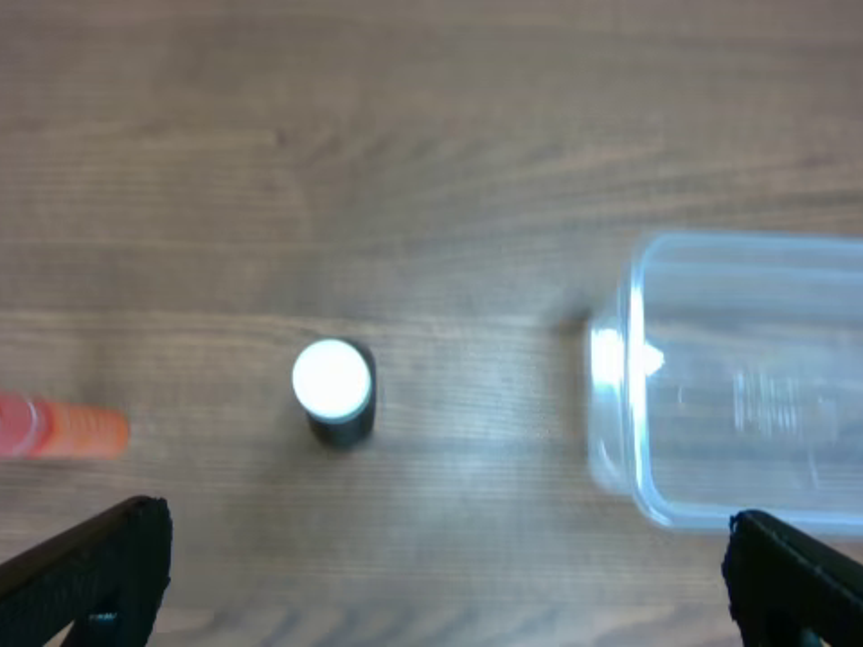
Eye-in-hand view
The separation between the fingertips and the container at <806, 358> measures 35 cm.
